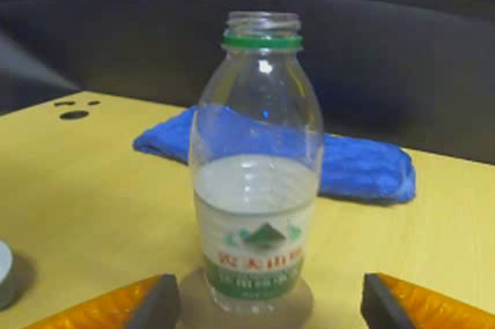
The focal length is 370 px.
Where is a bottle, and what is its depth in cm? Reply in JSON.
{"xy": [260, 122], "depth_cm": 14.9}
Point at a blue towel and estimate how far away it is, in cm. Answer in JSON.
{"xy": [368, 174], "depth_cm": 39.0}
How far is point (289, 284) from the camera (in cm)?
20.7
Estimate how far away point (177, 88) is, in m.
0.607
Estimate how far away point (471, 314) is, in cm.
9.9
